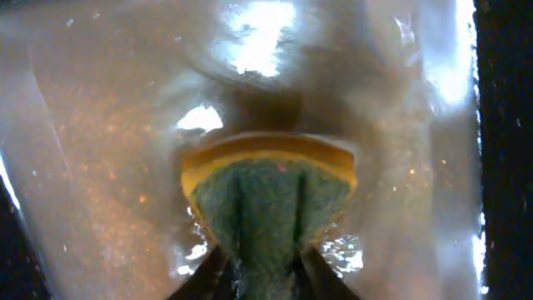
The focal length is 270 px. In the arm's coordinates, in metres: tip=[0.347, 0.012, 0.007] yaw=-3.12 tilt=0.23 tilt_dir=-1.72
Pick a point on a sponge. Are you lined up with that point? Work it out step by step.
Sponge: at (266, 207)
Where the gripper would land: (263, 248)
Error right in the picture ≈ 0.000 m
Error up in the picture ≈ 0.021 m
Picture right, in the arm's axes = (cos(yaw), sin(yaw)) = (cos(-3.12), sin(-3.12)) = (-1.000, -0.022)
Picture up, in the arm's axes = (-sin(yaw), cos(yaw)) = (0.022, -1.000)
Move = error right × picture right + error up × picture up = 0.000 × (-1.000, -0.022) + 0.021 × (0.022, -1.000) = (0.000, -0.021) m
Goal = tip + move = (0.347, 0.012) + (0.000, -0.021) = (0.347, -0.009) m
Distance to move = √(0.000² + (-0.021)²) = 0.021 m
Lined up (within 0.02 m)? 0.021 ≥ 0.02, so no
